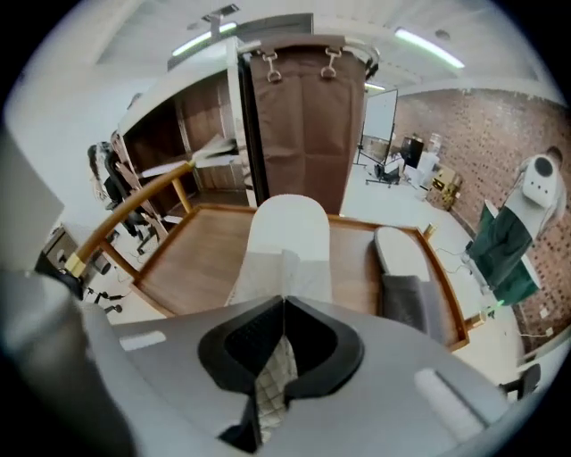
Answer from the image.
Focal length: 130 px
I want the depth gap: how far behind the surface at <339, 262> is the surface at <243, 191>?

about 64cm

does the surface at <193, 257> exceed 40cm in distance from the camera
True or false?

false

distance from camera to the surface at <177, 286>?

about 21cm

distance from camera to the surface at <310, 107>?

about 25cm

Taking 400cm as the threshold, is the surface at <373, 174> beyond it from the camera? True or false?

false

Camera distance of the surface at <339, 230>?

about 29cm

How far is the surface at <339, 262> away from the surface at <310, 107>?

about 35cm

